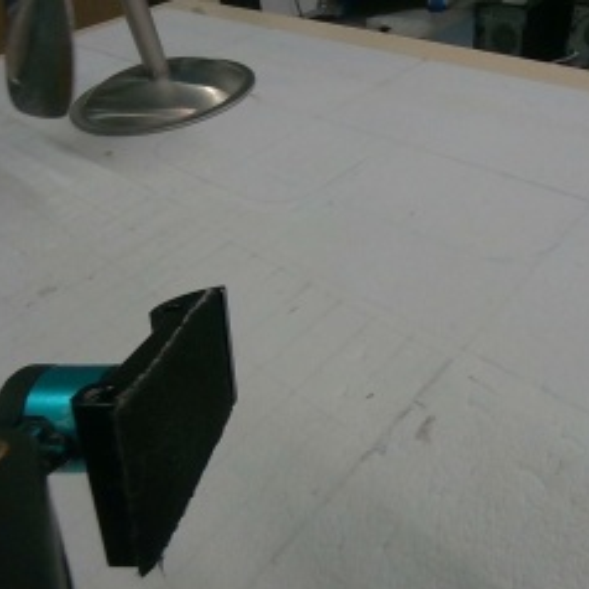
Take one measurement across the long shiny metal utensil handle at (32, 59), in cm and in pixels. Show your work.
True size ≈ 3.8 cm
Endpoints: (6, 59), (73, 59)
Size in the image = 73 - 6 = 67 px
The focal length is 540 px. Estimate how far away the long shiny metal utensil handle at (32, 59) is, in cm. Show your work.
Distance from the camera = focal length × true size / size in the image = 540 × 3.8 / 67 = 30.6 cm
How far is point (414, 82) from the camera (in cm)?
41.3
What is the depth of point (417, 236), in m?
0.27
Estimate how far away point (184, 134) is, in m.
0.38
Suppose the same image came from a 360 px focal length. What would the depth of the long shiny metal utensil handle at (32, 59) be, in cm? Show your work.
Distance from the camera = focal length × true size / size in the image = 360 × 3.8 / 67 = 20.4 cm
